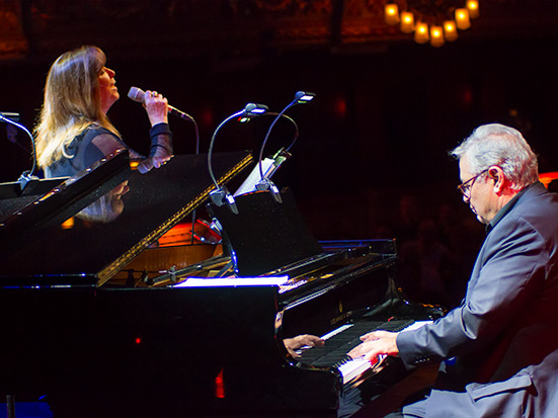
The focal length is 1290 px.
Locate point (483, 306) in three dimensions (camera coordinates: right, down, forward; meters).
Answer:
(0.51, 0.24, 3.21)

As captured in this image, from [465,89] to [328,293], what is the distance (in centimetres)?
698

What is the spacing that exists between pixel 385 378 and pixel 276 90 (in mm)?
7214

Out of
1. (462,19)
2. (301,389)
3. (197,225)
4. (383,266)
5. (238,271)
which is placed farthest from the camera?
(462,19)

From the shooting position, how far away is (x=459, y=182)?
1102cm

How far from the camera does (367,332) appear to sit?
14.2ft

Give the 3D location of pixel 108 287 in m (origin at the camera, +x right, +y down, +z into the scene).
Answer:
(-0.45, 0.21, 3.44)

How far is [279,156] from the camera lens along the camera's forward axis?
502cm

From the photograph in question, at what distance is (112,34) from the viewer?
11159 millimetres

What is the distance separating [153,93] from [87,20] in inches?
234

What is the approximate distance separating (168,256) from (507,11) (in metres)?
6.48

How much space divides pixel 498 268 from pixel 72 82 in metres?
2.61

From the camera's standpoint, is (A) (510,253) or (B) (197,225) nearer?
(A) (510,253)

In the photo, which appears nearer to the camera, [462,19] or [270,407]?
[270,407]

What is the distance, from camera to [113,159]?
4755 millimetres

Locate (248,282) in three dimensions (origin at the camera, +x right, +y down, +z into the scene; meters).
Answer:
(-0.08, 0.19, 3.36)

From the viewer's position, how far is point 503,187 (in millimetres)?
3501

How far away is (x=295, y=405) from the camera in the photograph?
10.6 feet

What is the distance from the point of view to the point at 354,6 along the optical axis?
1145 centimetres

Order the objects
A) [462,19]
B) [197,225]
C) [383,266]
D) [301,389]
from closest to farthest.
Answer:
[301,389], [383,266], [197,225], [462,19]

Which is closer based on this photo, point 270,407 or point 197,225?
point 270,407

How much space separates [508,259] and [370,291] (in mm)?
1710

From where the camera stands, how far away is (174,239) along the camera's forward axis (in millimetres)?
7169
